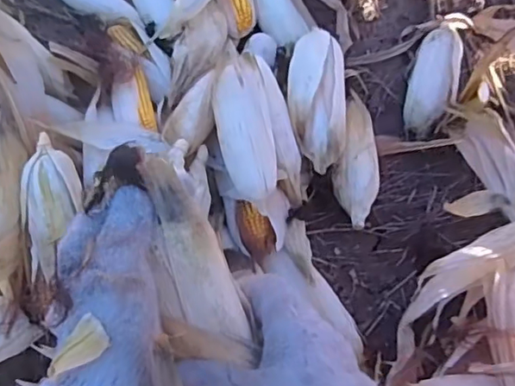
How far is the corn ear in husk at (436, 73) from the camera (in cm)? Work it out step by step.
Edge pixels: (444, 22), (423, 138)
Actual size ≈ 19.0 cm
Size in the image = √((444 - 423)² + (138 - 22)²) = 118 px
Focal length ≈ 540 px
Distance from the camera = focal length · actual size / size in the image = 540 · 19.0 / 118 = 86.9 cm
